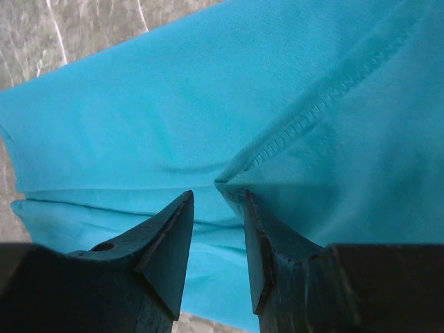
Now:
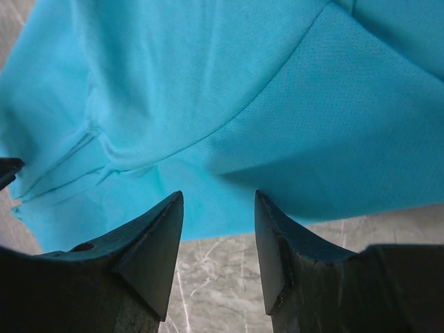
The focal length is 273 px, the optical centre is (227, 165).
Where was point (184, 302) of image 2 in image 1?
out of view
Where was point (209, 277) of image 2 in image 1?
out of view
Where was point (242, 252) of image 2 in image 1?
out of view
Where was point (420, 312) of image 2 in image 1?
on the gripper
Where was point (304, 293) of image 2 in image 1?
on the gripper
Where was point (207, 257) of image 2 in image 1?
out of view
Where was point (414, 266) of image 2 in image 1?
on the gripper
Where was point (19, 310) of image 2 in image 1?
on the gripper
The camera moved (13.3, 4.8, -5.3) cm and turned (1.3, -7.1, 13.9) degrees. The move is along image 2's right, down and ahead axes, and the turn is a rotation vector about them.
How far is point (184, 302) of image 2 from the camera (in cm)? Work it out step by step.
Match in image 1: out of view, so can't triangulate
Depth by eye: about 28.1 cm
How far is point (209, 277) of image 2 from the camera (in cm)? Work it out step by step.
Match in image 1: out of view, so can't triangulate
Depth by eye: about 23.9 cm
